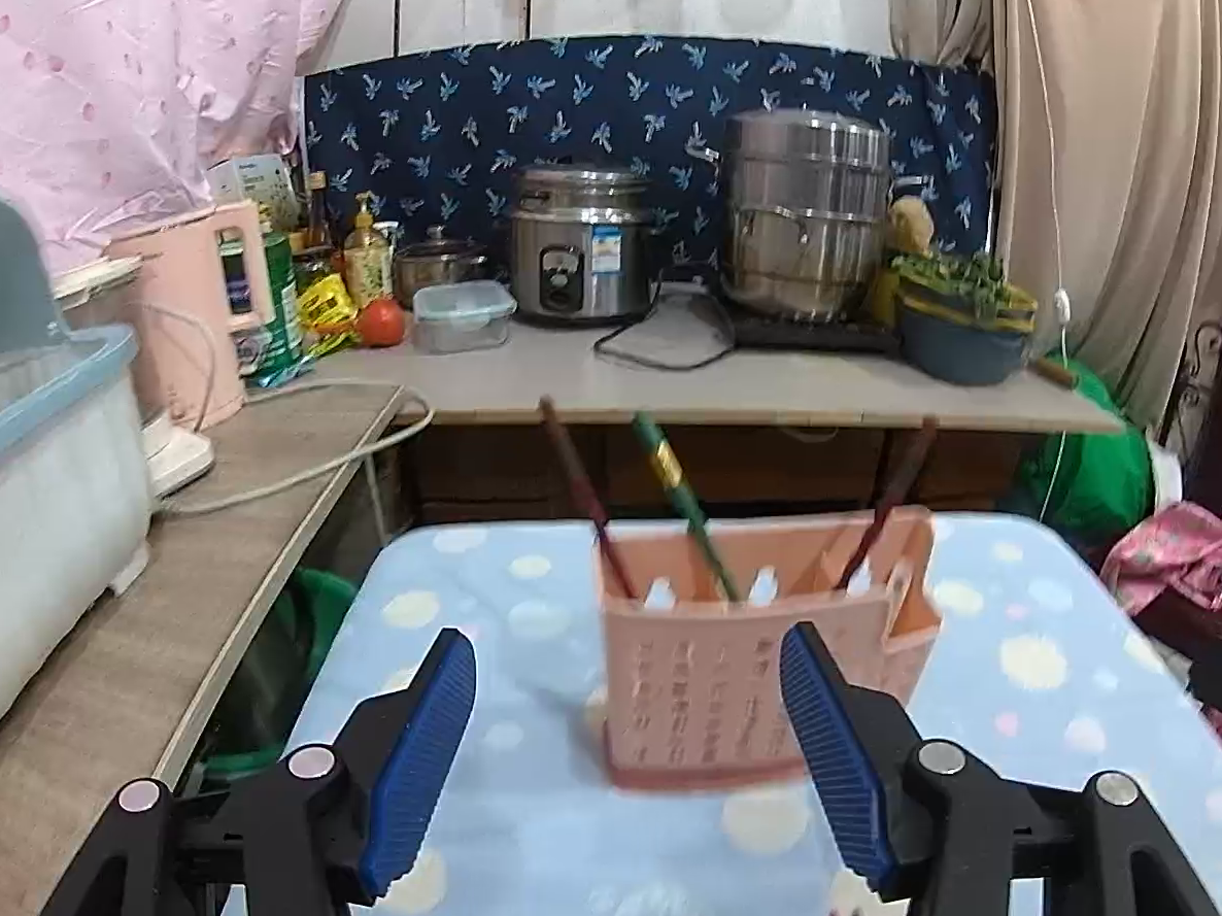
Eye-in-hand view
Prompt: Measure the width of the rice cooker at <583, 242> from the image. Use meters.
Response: Looks like 0.227 m.

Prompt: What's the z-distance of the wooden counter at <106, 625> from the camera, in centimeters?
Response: About 33.1 cm from the camera.

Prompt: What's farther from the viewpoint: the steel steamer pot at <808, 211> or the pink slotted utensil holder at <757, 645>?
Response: The steel steamer pot, I'd say.

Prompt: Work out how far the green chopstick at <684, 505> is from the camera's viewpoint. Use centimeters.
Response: 31.5 cm, roughly.

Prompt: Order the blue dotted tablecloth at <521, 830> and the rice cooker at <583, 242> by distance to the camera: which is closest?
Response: Looks like the blue dotted tablecloth.

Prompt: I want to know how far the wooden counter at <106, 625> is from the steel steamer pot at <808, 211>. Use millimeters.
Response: approx 949 mm

